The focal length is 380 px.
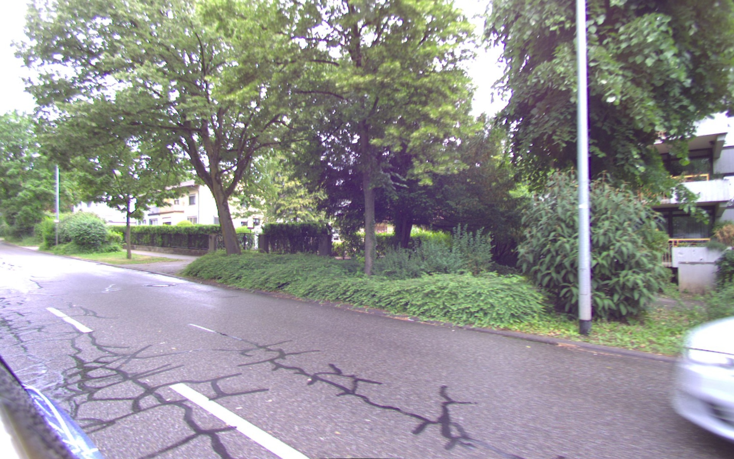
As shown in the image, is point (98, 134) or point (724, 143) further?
point (724, 143)

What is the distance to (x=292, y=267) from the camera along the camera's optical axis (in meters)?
10.8

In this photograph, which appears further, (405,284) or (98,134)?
(98,134)

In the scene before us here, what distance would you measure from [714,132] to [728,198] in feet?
9.08

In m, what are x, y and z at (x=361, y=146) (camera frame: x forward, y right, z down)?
(11.57, 0.00, -2.41)

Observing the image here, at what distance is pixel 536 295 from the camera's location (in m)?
6.93

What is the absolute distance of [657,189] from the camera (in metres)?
10.7

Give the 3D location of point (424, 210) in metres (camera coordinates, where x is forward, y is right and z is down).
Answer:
(13.26, 2.18, -0.60)

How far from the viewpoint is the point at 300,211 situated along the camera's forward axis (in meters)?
25.2

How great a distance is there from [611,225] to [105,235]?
2916 centimetres

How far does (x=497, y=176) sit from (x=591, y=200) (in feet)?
26.2

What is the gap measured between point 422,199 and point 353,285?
503 centimetres

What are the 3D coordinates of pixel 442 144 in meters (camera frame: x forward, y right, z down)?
(7.73, 1.65, -1.65)

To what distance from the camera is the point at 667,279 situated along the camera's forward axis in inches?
252

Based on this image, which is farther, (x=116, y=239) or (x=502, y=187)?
(x=116, y=239)

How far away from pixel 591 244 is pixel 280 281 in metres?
7.41

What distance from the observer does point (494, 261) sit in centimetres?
954

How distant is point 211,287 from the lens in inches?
460

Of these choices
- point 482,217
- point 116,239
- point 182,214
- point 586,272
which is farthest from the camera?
point 182,214

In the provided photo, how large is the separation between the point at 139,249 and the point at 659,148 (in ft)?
104

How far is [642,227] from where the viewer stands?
22.5ft

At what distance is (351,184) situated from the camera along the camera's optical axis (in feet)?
47.0

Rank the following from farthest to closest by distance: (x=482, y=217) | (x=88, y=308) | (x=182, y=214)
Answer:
1. (x=182, y=214)
2. (x=482, y=217)
3. (x=88, y=308)
